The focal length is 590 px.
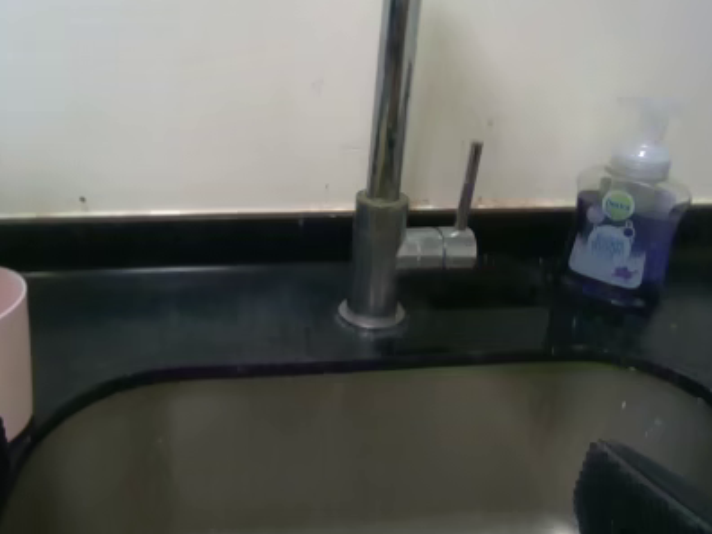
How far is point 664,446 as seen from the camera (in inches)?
16.91

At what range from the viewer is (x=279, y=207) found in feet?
1.62

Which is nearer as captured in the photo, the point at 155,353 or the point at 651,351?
the point at 155,353

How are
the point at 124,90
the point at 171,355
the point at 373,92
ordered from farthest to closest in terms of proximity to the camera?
the point at 373,92 > the point at 124,90 > the point at 171,355

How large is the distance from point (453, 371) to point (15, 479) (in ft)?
0.90

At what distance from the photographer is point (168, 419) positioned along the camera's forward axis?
0.37 m

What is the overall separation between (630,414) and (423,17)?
0.33m

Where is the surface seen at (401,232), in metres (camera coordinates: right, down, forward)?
(0.030, -0.024, 0.413)

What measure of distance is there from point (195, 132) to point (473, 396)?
0.29 m

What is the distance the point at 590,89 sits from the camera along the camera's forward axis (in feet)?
1.69

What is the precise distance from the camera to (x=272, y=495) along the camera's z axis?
41.5 cm

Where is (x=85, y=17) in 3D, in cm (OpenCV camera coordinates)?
(-19.2, -17.8, 39.5)

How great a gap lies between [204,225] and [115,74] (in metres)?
0.13

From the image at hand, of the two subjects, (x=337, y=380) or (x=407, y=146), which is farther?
(x=407, y=146)

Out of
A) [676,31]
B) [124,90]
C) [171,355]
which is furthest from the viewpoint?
[676,31]

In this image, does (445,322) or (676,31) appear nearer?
(445,322)

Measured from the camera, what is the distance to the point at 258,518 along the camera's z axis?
1.366 feet

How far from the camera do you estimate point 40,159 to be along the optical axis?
43.1 cm

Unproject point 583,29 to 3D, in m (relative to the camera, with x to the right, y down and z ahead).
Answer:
(0.181, -0.191, 0.489)

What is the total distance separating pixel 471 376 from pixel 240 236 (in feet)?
0.70

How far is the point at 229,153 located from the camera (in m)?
0.46

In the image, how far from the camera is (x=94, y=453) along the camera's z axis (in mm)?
339

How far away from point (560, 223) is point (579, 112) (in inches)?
3.84
